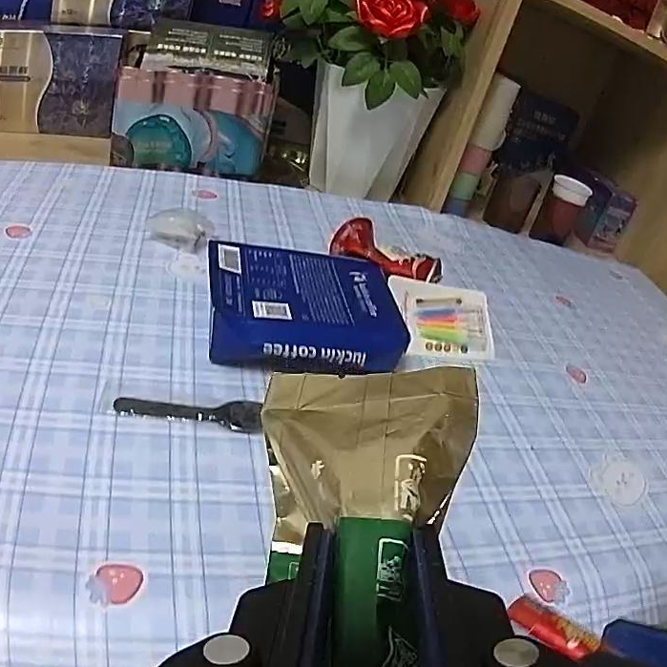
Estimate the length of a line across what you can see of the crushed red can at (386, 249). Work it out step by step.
Real size ≈ 10.3 cm
Edge pixels: (336, 230), (441, 271)
Apparent size = √((441 − 336)² + (271 − 230)²) = 113 px
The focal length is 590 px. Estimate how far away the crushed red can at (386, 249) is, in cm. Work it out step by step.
Distance = focal length × real size / apparent size = 590 × 10.3 / 113 = 53.8 cm
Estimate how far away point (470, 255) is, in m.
0.708
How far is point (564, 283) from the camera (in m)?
0.737
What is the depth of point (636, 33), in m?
0.627
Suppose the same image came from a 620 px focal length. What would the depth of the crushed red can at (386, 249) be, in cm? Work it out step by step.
Distance = focal length × real size / apparent size = 620 × 10.3 / 113 = 56.5 cm
